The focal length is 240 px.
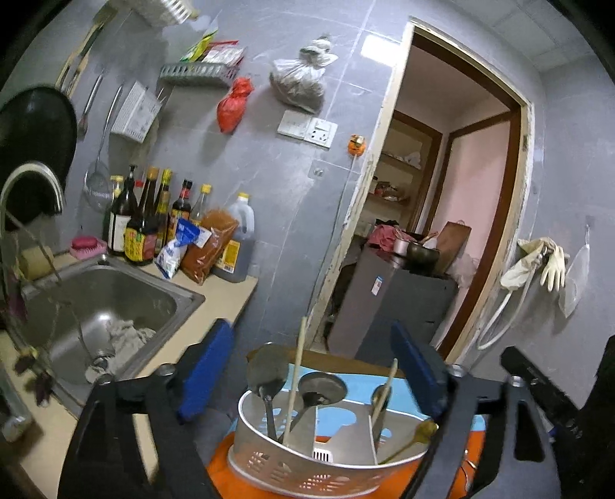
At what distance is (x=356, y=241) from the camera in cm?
203.4

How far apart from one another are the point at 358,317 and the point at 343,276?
49.7cm

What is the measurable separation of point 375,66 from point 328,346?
1755 millimetres

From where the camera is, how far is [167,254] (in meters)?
0.554

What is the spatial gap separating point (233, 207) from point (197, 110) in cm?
39.9

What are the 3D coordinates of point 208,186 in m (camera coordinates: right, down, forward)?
(-0.310, -0.224, 0.655)

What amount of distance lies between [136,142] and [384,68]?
87.3 cm

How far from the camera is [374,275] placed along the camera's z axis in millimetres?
1335

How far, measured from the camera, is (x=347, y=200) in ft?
2.362

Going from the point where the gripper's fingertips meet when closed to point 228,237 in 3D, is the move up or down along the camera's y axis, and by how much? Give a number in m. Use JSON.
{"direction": "up", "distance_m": 0.095}

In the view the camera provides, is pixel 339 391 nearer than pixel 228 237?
Yes

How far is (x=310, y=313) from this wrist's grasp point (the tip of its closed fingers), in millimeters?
694

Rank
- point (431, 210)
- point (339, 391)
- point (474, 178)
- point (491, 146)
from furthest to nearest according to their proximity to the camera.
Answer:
point (431, 210), point (474, 178), point (491, 146), point (339, 391)

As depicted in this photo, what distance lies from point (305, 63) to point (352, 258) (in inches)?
66.83

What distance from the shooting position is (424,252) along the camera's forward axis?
4.250 ft

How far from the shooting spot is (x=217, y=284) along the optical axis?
622 mm

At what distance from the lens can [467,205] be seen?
1.333m

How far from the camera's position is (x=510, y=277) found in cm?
69.2

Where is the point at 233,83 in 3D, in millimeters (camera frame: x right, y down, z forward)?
(-234, -551, 556)

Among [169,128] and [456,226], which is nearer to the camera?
[169,128]

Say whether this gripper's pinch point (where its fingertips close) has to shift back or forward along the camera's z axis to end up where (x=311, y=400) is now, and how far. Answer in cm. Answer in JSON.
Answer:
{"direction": "forward", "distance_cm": 5.8}

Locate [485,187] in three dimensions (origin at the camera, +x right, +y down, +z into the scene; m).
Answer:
(1.126, -0.457, 1.145)

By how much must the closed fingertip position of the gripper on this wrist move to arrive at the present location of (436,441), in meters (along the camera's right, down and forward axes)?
(0.036, 0.016, -0.087)

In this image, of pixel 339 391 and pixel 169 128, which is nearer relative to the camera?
pixel 339 391

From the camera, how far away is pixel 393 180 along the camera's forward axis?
79.31 inches

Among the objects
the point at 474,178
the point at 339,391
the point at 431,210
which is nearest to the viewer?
the point at 339,391

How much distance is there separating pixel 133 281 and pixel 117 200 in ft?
0.791
